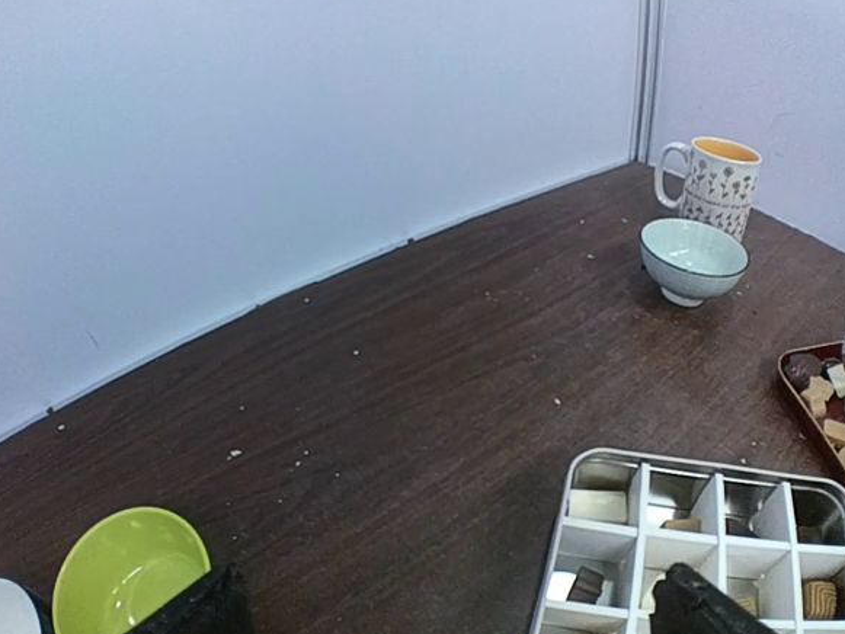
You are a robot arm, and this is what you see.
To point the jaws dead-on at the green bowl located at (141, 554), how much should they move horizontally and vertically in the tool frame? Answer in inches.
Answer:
7.9 in left, 5.6 in down
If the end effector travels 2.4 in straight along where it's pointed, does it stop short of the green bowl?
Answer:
yes
